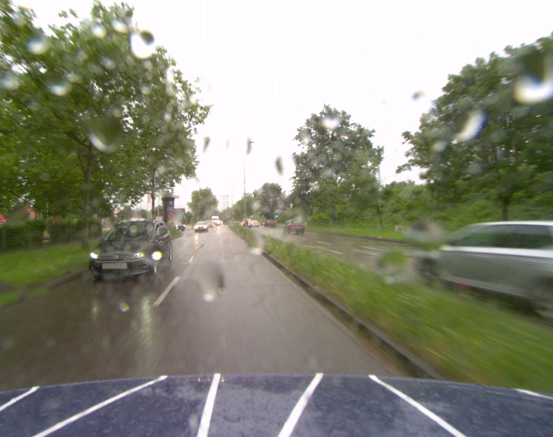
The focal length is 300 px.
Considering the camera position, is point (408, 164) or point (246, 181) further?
point (408, 164)

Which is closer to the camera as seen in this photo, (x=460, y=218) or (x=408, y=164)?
(x=460, y=218)

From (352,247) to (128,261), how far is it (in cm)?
1412

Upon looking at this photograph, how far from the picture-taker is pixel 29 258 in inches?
435

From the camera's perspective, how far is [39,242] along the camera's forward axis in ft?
63.3

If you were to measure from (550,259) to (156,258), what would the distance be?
308 inches

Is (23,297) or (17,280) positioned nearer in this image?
(23,297)

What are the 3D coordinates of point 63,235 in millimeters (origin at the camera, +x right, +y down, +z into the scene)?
(-18119, 1414, 22553)

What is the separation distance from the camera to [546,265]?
17.0 ft

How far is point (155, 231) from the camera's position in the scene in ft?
29.9

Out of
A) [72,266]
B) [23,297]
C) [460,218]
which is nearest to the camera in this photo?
[23,297]

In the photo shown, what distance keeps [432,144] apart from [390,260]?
1017 cm

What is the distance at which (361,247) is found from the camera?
19597 millimetres

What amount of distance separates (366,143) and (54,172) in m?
46.3

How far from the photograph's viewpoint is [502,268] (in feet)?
18.7

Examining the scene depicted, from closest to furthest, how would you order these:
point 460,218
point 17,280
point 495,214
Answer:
point 17,280 → point 495,214 → point 460,218

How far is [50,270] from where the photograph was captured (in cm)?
780

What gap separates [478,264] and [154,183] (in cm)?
2594

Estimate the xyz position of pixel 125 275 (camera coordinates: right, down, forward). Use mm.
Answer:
(-3971, 1480, 7238)

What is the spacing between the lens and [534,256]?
17.8ft

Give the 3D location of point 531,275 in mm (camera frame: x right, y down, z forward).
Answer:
(3571, 839, 5214)

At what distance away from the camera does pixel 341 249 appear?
1744 cm

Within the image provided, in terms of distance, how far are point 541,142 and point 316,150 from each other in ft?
119
